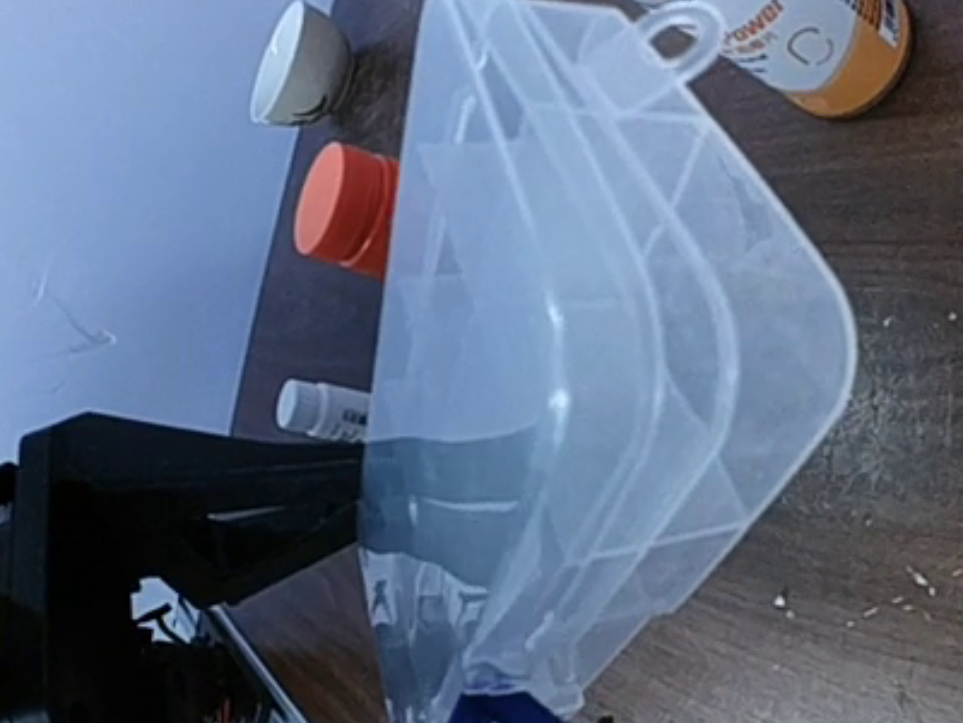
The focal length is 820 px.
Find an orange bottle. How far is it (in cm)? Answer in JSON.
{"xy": [343, 225], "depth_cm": 33.7}
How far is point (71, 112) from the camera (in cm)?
75.9
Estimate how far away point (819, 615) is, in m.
0.21
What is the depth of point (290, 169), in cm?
80.5
